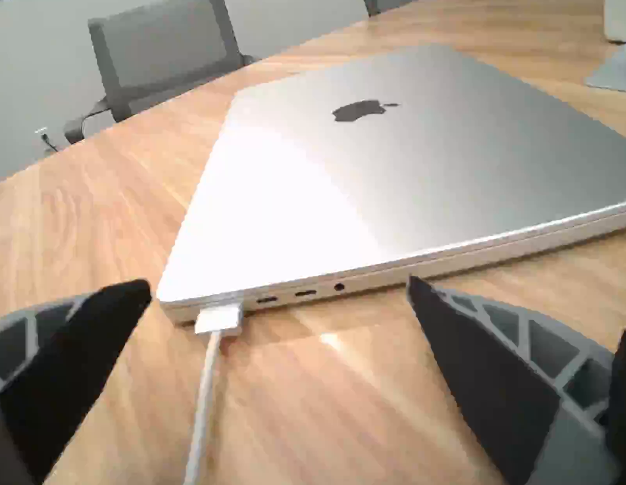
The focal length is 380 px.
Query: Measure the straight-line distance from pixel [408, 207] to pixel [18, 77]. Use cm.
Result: Straight line: 226.3 cm.
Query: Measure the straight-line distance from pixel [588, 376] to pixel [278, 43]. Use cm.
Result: Straight line: 255.8 cm.
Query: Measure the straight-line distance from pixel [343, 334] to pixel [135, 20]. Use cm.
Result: Straight line: 127.2 cm.
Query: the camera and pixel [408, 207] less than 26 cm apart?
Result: yes
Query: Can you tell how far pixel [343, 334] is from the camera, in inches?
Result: It's 5.5 in away.
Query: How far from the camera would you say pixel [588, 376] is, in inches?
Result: 2.7 in, roughly.
